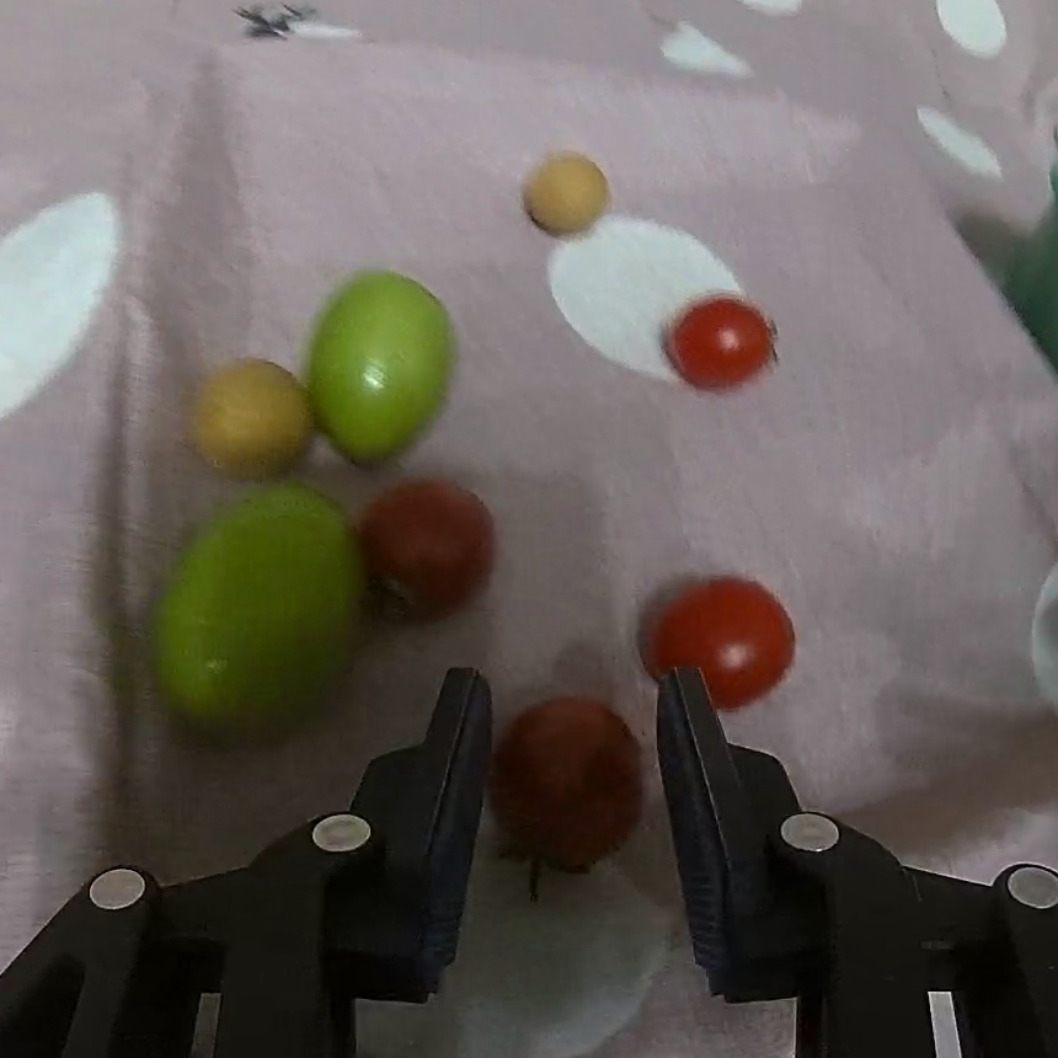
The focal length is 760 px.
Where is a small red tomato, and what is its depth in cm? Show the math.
Pixel: (715, 345)
Endpoints: (680, 378), (758, 307)
Size in the image = √((758 − 680)² + (378 − 307)²) = 105 px
Physical size ≈ 3.0 cm
Distance = focal length × physical size ÷ size in the image = 760 × 3.0 ÷ 105 = 21.7 cm
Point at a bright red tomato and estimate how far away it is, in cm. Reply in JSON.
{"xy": [721, 641], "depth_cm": 14.8}
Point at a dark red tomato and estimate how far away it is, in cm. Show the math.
Pixel: (425, 548)
Endpoints: (413, 480), (445, 616)
Size in the image = √((445 − 413)² + (616 − 480)²) = 140 px
Physical size ≈ 2.8 cm
Distance = focal length × physical size ÷ size in the image = 760 × 2.8 ÷ 140 = 15.2 cm
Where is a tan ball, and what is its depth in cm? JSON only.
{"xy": [252, 417], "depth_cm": 14.6}
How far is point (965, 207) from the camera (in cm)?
35.3
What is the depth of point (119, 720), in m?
0.10
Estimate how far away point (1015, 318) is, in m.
0.24
